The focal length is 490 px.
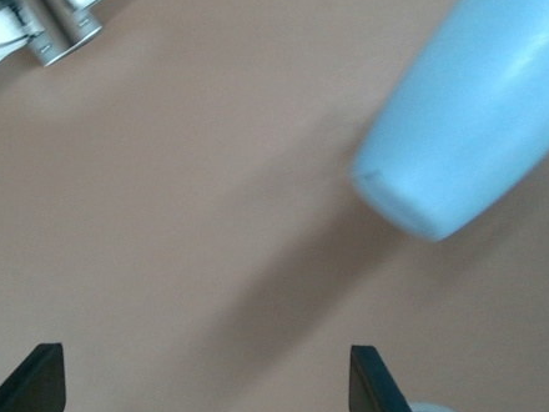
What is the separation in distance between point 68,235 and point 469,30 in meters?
0.475

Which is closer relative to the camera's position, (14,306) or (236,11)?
(14,306)

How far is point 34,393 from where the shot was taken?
126mm

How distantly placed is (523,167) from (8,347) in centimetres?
53.3

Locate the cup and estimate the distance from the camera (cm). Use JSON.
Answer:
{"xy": [490, 106], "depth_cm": 19.6}

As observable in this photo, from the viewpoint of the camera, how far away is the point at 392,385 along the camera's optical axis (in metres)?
0.129

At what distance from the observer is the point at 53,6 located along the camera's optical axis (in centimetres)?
49.2

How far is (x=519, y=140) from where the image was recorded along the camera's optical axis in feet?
0.654

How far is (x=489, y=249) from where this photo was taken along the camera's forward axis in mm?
584

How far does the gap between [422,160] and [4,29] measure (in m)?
0.584

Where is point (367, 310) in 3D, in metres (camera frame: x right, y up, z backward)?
(0.104, -0.118, -0.561)

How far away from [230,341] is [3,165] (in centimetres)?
33.7

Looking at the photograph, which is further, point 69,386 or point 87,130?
point 87,130

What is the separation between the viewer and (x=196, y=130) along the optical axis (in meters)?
0.575

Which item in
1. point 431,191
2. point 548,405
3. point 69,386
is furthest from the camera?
point 548,405

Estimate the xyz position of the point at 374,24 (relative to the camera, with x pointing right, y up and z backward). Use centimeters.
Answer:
(12.7, 23.2, -61.9)

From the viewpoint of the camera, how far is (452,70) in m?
0.206

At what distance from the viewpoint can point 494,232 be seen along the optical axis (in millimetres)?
587
